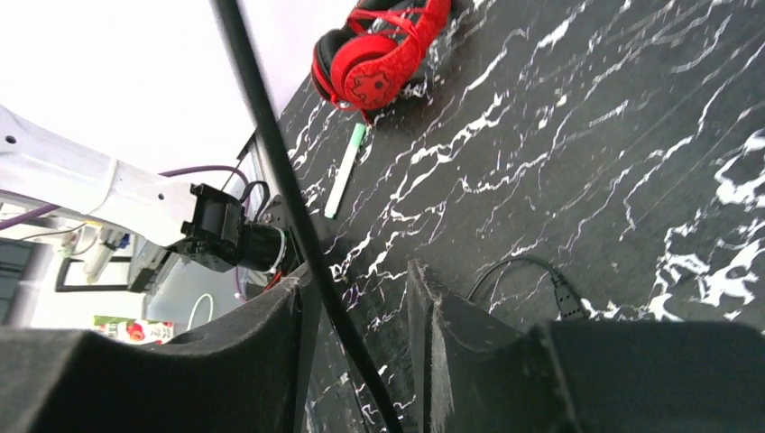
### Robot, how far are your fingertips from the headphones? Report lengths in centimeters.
Around 31 cm.

